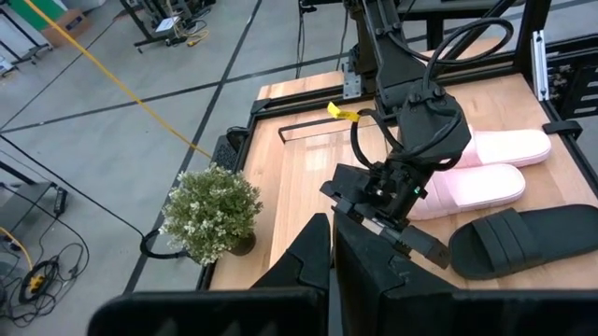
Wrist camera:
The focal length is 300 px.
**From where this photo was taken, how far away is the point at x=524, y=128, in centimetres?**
64.4 cm.

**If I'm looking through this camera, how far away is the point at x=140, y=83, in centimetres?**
360.5 cm.

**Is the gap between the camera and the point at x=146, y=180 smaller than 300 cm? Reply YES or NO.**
YES.

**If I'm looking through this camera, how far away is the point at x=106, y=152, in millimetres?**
2802 mm.

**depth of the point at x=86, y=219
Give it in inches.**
89.7 in.

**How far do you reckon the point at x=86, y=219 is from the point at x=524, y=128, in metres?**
2.716 m.

